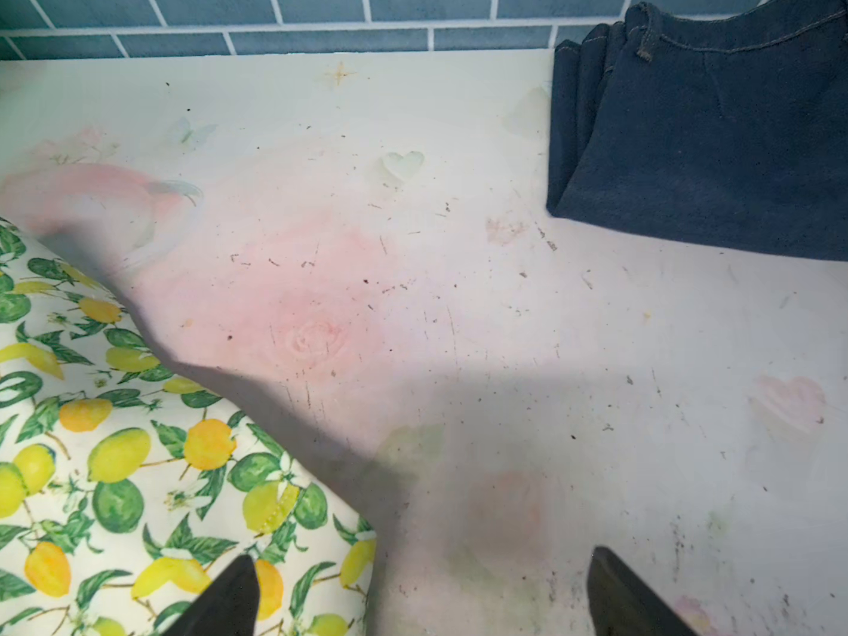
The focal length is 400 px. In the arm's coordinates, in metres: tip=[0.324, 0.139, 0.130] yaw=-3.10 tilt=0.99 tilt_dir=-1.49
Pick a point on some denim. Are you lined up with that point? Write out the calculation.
Denim: pixel (771, 131)
Going straight down, the gripper lands at: (430, 576)
Gap right in the picture ≈ 0.236 m
Gap up in the picture ≈ 0.245 m
Picture right, in the arm's axes = (cos(yaw), sin(yaw)) = (cos(-3.10), sin(-3.10)) = (-0.999, -0.042)
Picture up, in the arm's axes = (-sin(yaw), cos(yaw)) = (0.042, -0.999)
Move = gap right × picture right + gap up × picture up = 0.236 × (-0.999, -0.042) + 0.245 × (0.042, -0.999) = (-0.225, -0.255) m
Target = tip + move = (0.324, 0.139) + (-0.225, -0.255) = (0.099, -0.116) m
Length of the move = √((-0.225)² + (-0.255)²) = 0.340 m
Lined up (within 0.02 m)? 0.340 ≥ 0.02, so no
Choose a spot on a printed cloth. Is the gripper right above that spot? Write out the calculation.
Printed cloth: pixel (55, 486)
Going straight down, the gripper lands at: (430, 576)
Gap right in the picture ≈ -0.163 m
Gap up in the picture ≈ 0.031 m
Picture right, in the arm's axes = (cos(yaw), sin(yaw)) = (cos(-3.10), sin(-3.10)) = (-0.999, -0.042)
Picture up, in the arm's axes = (-sin(yaw), cos(yaw)) = (0.042, -0.999)
Move = gap right × picture right + gap up × picture up = -0.163 × (-0.999, -0.042) + 0.031 × (0.042, -0.999) = (0.164, -0.024) m
Target = tip + move = (0.324, 0.139) + (0.164, -0.024) = (0.488, 0.115) m
Length of the move = √(0.164² + (-0.024)²) = 0.166 m
Lined up (within 0.02 m)? 0.166 ≥ 0.02, so no
